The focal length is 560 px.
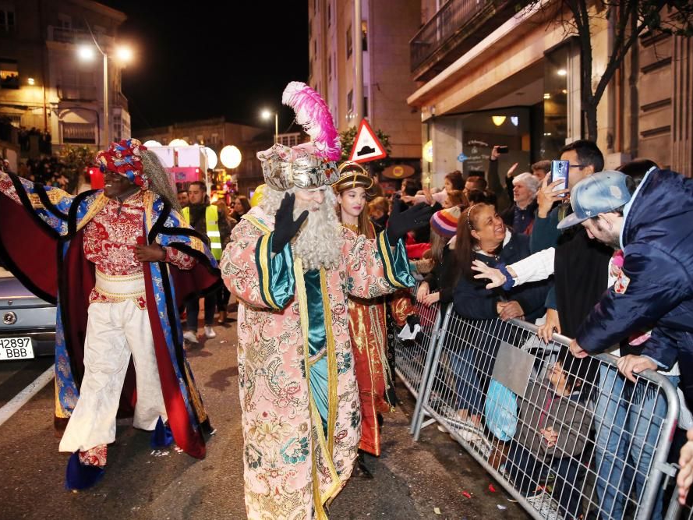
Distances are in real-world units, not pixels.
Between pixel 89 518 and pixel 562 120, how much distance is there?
9.79m

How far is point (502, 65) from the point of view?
12.5 m

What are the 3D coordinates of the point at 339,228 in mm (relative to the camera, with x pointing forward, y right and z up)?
(2889, -36, 166)

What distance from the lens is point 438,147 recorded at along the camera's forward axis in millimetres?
17333

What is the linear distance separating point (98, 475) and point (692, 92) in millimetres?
8635

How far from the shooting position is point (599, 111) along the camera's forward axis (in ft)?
31.1

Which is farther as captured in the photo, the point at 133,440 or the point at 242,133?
the point at 242,133

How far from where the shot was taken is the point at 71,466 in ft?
11.5

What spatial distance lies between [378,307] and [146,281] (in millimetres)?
1720

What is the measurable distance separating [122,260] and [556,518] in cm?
309

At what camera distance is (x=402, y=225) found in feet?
9.57

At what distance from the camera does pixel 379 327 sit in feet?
14.0

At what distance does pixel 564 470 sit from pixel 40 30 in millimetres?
46878

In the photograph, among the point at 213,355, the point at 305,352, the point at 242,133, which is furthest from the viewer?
the point at 242,133

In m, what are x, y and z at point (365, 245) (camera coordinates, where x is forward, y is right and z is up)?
(3.11, 0.11, 0.08)

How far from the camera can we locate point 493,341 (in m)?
3.47

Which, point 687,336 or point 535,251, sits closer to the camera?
point 687,336

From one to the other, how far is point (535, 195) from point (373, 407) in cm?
302

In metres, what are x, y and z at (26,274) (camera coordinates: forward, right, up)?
(4.36, -2.50, -0.12)

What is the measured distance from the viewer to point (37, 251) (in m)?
4.39

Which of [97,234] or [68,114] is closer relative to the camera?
[97,234]

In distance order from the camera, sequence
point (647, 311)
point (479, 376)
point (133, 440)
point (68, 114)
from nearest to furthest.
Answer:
point (647, 311), point (479, 376), point (133, 440), point (68, 114)

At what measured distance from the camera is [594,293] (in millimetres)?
3040
